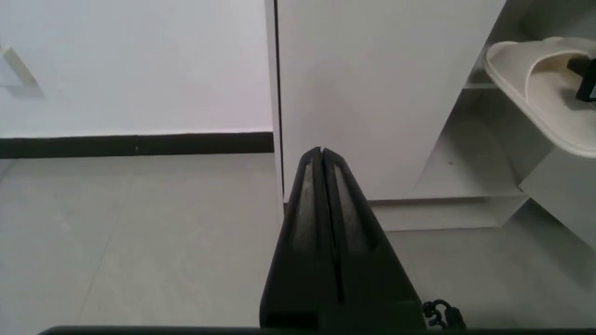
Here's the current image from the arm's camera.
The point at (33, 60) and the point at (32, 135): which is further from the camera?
the point at (32, 135)
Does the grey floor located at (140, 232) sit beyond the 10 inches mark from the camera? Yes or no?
yes
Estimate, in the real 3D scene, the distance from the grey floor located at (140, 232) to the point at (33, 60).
approx. 17.6 inches
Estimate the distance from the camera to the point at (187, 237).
approx. 28.1 inches
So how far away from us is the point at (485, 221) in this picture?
approx. 28.9 inches
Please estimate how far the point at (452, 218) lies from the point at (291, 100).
approx. 21.5 inches
